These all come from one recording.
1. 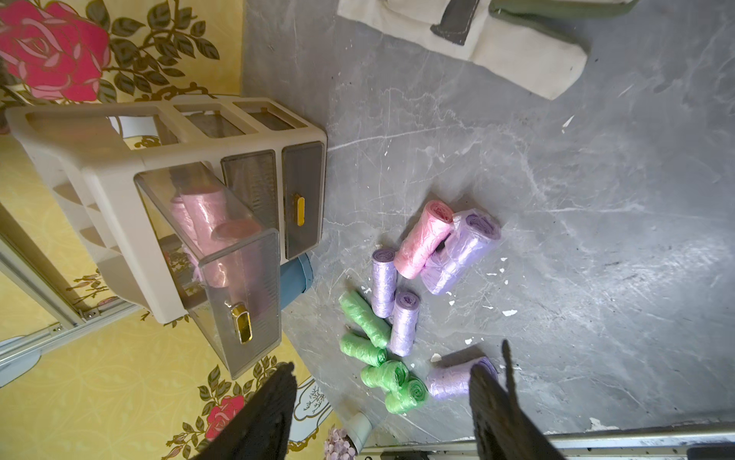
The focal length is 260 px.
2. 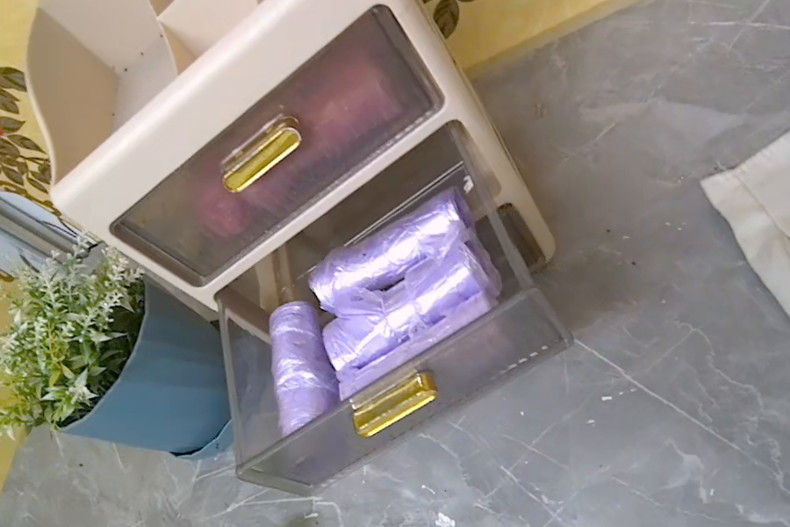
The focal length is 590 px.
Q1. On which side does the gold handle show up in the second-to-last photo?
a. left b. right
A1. a

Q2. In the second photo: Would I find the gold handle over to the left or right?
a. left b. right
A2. a

